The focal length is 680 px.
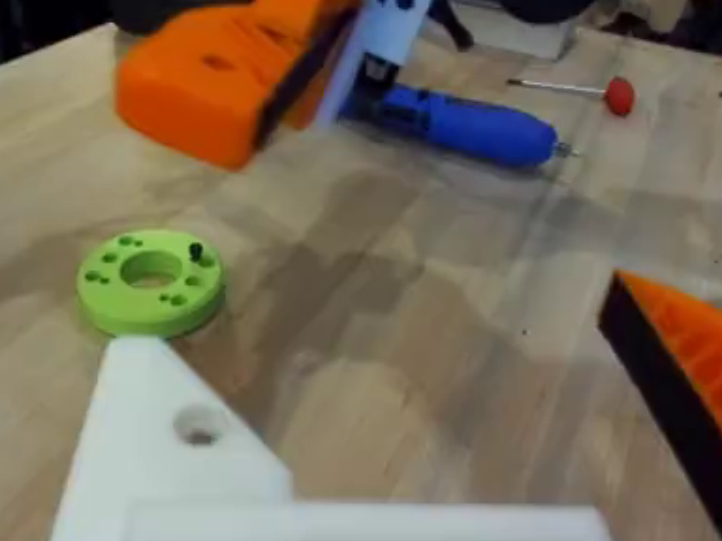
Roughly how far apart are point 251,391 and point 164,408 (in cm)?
23.9

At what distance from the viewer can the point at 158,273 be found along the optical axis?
1.418 feet

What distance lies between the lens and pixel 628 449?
372 millimetres

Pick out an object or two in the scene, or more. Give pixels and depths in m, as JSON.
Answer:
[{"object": "lime-green disc", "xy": [147, 280], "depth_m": 0.428}, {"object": "blue screwdriver", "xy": [472, 126], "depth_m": 0.582}, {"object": "bare white holder", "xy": [172, 464], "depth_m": 0.124}, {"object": "small dark screw", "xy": [196, 252], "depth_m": 0.416}]

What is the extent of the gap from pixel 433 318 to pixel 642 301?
0.817 ft

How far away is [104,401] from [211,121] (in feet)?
0.250

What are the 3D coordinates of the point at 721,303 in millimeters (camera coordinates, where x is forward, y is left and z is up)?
(482, -236, -22)

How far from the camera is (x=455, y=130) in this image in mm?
588

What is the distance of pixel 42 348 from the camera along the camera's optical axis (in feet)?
1.228

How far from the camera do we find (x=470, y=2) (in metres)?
0.808

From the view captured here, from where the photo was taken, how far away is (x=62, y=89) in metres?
0.633

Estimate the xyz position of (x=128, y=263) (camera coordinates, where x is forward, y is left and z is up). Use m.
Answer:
(0.417, 0.146, 0.004)

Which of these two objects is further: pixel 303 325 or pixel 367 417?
pixel 303 325

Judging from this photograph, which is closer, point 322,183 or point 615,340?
point 615,340

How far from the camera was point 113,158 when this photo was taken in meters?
0.543

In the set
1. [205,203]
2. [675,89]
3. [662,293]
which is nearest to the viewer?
[662,293]

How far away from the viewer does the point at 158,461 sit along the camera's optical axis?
12.4 centimetres

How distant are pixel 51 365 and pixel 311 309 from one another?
0.156 metres
